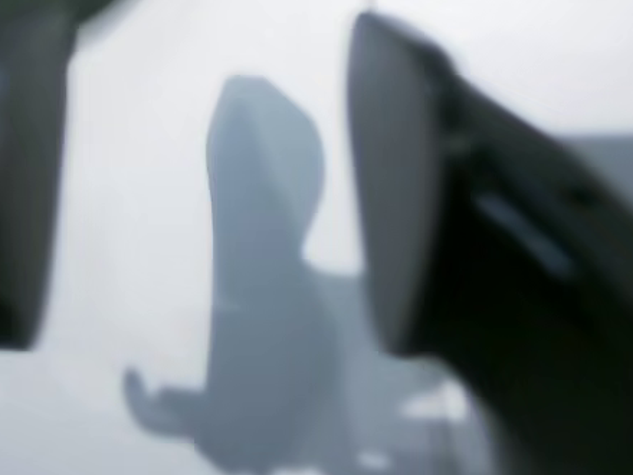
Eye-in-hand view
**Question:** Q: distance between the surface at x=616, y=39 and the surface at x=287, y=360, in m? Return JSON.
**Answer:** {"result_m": 0.103}

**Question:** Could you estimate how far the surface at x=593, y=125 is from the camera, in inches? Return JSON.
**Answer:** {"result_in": 6.7}

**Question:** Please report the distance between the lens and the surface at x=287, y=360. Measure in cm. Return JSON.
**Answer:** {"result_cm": 20.0}

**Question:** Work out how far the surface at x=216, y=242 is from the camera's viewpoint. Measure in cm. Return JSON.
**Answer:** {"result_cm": 19.7}

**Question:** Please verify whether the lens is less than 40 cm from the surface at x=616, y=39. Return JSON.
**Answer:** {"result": true}

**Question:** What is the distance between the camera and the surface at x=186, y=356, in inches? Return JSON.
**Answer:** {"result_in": 8.1}

